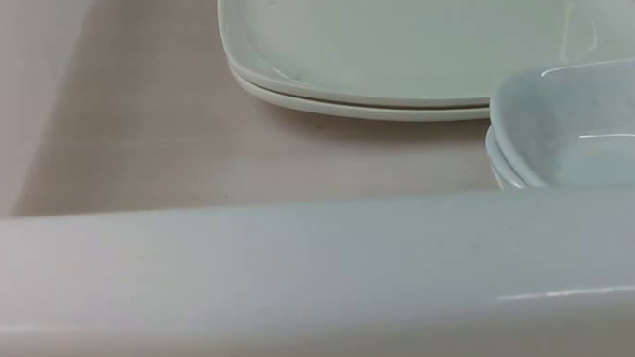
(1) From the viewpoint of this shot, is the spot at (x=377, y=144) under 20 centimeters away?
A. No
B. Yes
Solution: A
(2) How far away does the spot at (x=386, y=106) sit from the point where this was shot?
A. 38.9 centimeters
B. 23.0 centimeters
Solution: A
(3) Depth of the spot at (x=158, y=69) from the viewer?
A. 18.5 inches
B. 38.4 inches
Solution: A
